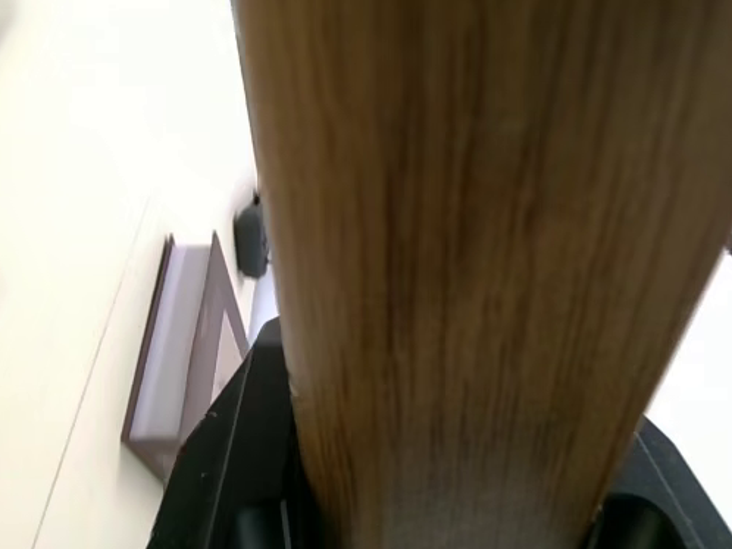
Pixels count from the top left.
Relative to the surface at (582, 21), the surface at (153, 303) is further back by 37.0 centimetres.
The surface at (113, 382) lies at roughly 34.9 centimetres from the camera.
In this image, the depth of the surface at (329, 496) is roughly 6.1 centimetres.
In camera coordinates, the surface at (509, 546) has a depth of 6.2 centimetres.
